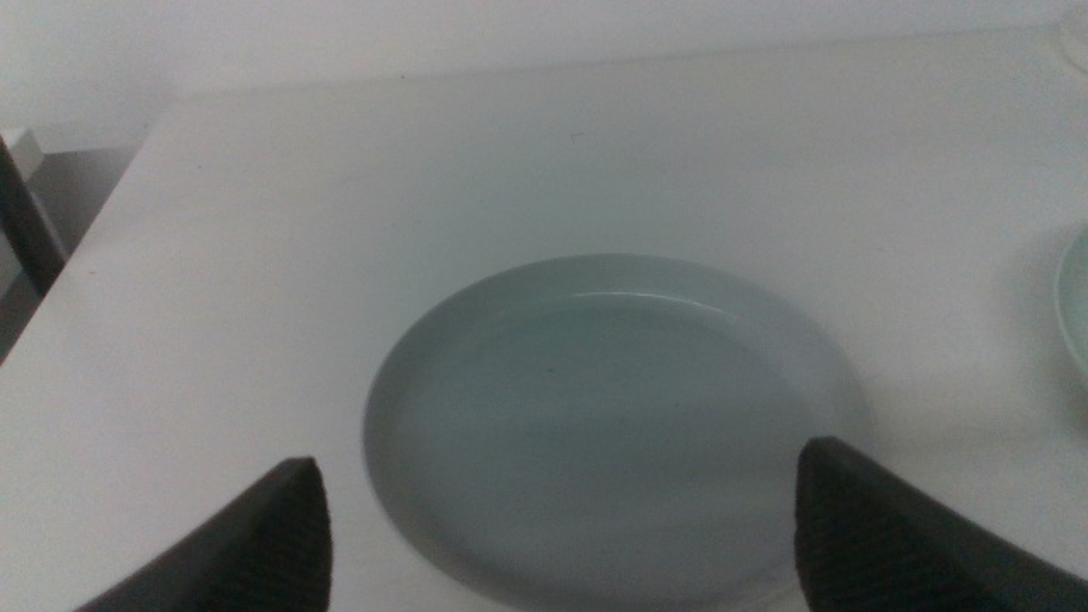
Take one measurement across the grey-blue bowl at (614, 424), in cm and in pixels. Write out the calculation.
Real size ≈ 19.2 cm
Edge pixels: (364, 433), (867, 433)
Size in the image = 867 − 364 = 503 px
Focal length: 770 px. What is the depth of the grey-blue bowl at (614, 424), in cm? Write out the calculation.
Depth = focal length × real size ÷ size in the image = 770 × 19.2 ÷ 503 = 29.4 cm
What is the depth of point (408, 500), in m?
0.28
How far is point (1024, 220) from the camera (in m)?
0.41
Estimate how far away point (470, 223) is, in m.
0.43
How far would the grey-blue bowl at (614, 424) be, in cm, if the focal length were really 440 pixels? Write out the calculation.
Depth = focal length × real size ÷ size in the image = 440 × 19.2 ÷ 503 = 16.8 cm
